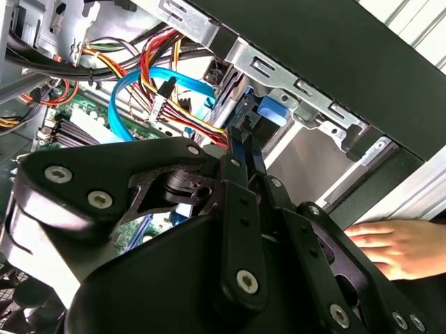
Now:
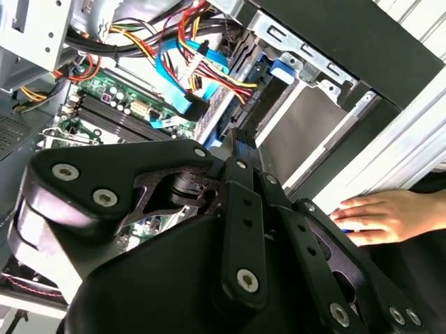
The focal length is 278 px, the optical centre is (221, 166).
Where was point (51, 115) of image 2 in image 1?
[28, 139]
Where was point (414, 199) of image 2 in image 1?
[431, 235]
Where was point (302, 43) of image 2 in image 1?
[296, 79]
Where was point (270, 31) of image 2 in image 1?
[253, 64]
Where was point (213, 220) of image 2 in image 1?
on the gripper
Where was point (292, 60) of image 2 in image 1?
[284, 97]
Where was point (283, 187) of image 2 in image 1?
hidden
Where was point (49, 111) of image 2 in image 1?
[26, 135]
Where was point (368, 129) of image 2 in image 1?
[381, 183]
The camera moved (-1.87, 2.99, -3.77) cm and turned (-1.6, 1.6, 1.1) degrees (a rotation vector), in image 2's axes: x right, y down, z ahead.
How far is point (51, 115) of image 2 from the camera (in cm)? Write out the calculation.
Match in image 1: (28, 139)
Lens distortion: small
Corrected for the turn = (28, 139) rotated by (1.6, -1.6, -1.1) degrees = (15, 134)
Parallax in x = 15 - 51 = -36 px
Pixels from centre = 15 - 221 = -206 px
Depth = (focal length × move right - pixels from centre × move ahead) / parallax = (278 × (-1.87) - (-206) × (-3.77)) / (-36) = (-519.86 - 776.62) / (-36) = -1296.48 / (-36) = 36.0 cm
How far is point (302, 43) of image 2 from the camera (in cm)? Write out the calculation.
Match in image 1: (296, 79)
Lens distortion: small
Corrected for the turn = (296, 79) rotated by (1.6, -1.6, -1.1) degrees = (287, 70)
Parallax in y = 70 - 43 = 27 px
Pixels from centre = 70 - 166 = -96 px
Depth = (focal length × move down - pixels from centre × move ahead) / parallax = (278 × 2.99 - (-96) × (-3.77)) / 27 = (831.22 - 361.92) / 27 = 469.3 / 27 = 17.4 cm
